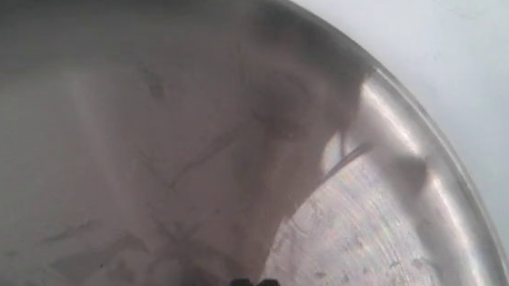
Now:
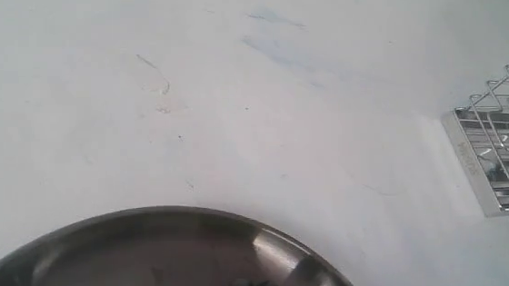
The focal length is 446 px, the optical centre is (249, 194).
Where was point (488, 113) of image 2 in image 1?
out of view
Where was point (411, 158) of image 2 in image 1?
out of view
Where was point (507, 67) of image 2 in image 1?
out of view
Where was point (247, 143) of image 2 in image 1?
out of view
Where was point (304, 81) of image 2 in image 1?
out of view
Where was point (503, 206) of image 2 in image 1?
out of view
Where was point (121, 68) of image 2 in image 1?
out of view
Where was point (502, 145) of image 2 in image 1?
out of view
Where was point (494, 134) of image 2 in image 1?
out of view
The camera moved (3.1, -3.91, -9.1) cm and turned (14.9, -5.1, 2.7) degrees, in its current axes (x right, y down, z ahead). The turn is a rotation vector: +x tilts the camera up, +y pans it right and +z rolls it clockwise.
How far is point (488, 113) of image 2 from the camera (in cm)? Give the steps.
In image 1: out of view, so can't triangulate
Estimated depth: about 45.3 cm
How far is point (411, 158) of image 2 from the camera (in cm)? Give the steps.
In image 1: out of view, so can't triangulate
Estimated depth: about 38.9 cm
